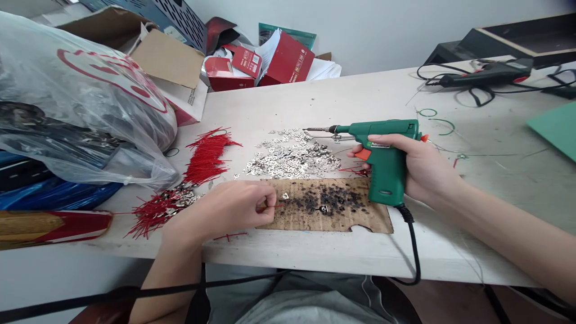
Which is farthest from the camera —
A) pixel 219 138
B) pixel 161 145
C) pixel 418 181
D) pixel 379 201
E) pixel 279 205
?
pixel 219 138

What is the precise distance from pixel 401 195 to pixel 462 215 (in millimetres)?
57

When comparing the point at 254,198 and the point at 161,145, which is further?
the point at 161,145

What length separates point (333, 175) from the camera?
0.870ft

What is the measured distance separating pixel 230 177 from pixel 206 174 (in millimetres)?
53

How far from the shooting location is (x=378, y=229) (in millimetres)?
206

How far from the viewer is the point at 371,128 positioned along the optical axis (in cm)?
21.2

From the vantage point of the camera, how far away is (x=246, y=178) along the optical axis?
0.293m

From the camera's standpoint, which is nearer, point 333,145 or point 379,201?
point 379,201

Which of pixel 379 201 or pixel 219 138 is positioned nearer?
pixel 379 201

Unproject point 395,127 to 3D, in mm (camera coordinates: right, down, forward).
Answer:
(144, -63, 192)

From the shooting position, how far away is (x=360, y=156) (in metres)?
0.226

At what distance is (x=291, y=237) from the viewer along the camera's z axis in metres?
0.222

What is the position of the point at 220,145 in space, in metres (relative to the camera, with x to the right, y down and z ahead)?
(-0.152, -0.051, 0.324)

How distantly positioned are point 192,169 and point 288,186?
0.706ft

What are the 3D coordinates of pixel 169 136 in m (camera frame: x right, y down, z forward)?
(-0.237, -0.070, 0.289)

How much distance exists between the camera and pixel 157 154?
0.254 m

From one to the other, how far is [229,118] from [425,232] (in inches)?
19.80

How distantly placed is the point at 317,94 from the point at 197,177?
414 millimetres

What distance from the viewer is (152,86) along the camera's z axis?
27.3cm

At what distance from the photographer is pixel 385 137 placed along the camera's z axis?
7.28 inches

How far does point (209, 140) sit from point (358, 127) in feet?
1.032

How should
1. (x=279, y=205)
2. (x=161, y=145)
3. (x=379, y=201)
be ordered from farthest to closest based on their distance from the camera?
1. (x=161, y=145)
2. (x=279, y=205)
3. (x=379, y=201)
